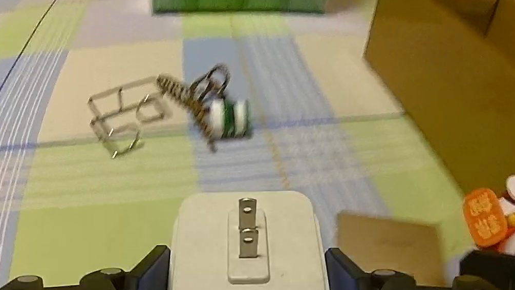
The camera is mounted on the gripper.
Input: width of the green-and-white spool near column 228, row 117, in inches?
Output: My estimate is 1.4 in.
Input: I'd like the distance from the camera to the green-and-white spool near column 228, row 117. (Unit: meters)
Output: Estimated at 0.329 m.
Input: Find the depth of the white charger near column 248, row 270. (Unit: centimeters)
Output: I'd say 13.1 cm.
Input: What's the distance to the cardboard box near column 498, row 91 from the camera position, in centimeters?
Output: Approximately 25.2 cm.
